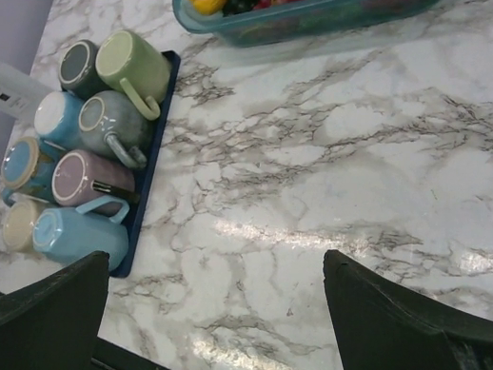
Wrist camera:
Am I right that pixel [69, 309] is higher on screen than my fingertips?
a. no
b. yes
a
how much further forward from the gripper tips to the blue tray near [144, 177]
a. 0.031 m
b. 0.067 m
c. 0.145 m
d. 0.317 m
d
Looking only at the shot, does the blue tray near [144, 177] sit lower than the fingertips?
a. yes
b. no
b
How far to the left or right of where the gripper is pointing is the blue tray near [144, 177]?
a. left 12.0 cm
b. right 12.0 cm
a
